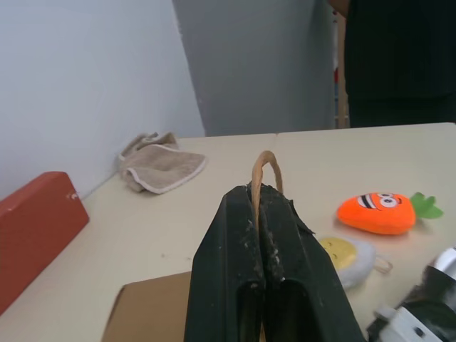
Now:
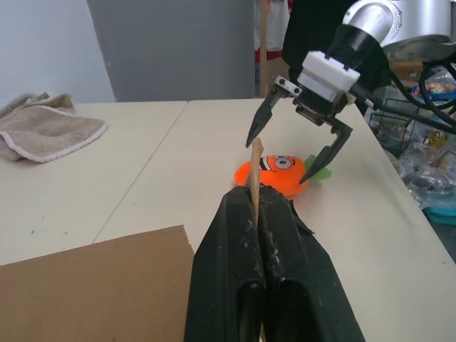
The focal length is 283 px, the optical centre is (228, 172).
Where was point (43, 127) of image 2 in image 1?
[157, 163]
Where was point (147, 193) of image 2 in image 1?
hidden
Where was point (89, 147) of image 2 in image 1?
[194, 180]
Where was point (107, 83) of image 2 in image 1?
[199, 117]
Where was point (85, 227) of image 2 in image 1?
hidden
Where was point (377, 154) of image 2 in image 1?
out of view
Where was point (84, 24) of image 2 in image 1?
[182, 70]
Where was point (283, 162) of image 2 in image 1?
[388, 201]
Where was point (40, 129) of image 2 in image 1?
[154, 164]
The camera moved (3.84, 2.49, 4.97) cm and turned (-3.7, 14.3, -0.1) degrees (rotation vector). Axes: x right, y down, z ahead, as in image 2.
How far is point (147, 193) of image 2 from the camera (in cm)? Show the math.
Match in image 1: hidden, so can't triangulate
Depth ≈ 38.9 cm
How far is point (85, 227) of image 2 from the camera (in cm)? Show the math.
Match in image 1: hidden, so can't triangulate
Depth ≈ 33.8 cm
